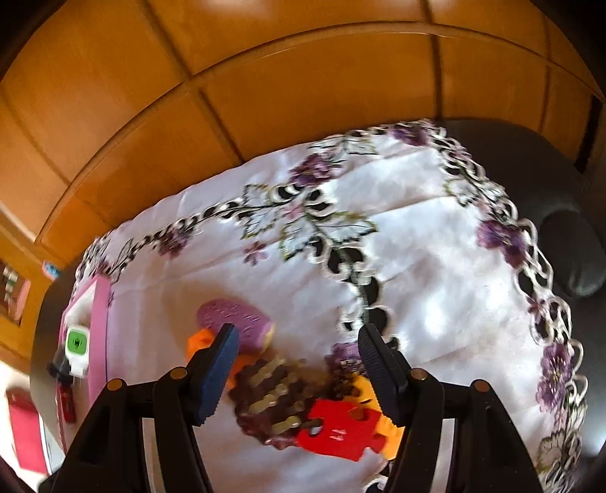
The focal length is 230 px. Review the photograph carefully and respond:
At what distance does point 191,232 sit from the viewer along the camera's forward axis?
287 millimetres

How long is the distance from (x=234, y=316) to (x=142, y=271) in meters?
0.204

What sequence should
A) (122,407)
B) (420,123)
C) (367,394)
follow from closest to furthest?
(122,407) → (367,394) → (420,123)

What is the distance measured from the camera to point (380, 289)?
177 mm

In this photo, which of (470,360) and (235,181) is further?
(235,181)

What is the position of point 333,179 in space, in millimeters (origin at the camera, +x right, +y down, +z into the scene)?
(41, -99, 253)

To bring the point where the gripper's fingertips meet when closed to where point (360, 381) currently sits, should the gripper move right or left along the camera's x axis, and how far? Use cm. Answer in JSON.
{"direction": "right", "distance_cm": 3.7}

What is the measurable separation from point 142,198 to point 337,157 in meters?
0.413

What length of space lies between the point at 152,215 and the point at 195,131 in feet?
0.545

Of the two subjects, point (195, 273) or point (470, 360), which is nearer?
point (470, 360)

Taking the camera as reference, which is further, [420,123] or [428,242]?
[420,123]

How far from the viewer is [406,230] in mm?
195

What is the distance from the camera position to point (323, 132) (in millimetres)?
350

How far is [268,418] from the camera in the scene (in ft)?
0.350

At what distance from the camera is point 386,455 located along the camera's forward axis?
0.309ft

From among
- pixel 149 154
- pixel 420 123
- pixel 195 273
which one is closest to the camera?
pixel 195 273

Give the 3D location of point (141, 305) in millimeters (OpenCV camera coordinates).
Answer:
(-202, 51, 250)

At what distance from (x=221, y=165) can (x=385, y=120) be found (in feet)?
1.011

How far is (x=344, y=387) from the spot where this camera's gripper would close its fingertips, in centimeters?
6.2

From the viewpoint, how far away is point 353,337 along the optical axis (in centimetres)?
16.5

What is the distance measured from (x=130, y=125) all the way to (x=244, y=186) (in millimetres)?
258

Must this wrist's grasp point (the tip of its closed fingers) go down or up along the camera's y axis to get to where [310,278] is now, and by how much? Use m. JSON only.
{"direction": "up", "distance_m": 0.025}

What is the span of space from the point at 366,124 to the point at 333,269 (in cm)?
29.5

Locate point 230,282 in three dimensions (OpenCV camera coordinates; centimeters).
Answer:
(-6.8, 1.7, 22.7)

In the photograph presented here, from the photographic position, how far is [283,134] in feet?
1.142

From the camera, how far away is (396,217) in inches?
8.03

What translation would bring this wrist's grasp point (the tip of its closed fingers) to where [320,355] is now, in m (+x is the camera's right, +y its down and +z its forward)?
(0.016, 0.031, 0.036)
